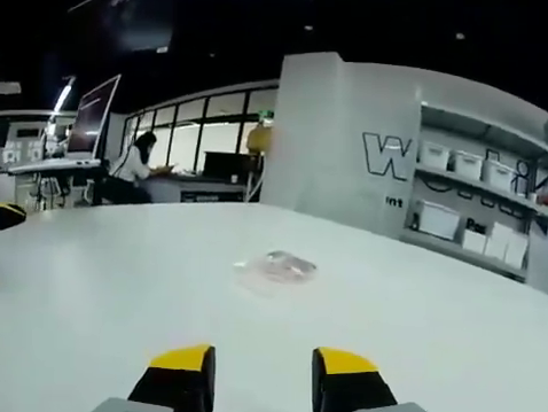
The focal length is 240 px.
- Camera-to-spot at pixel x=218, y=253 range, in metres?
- 0.40 m
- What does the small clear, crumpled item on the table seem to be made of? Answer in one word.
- Plastic
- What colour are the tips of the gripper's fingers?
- Yellow and black
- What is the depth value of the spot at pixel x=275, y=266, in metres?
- 0.38 m
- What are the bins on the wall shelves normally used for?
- They are used for storing and organising things.
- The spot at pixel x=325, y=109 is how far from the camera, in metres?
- 2.69 m
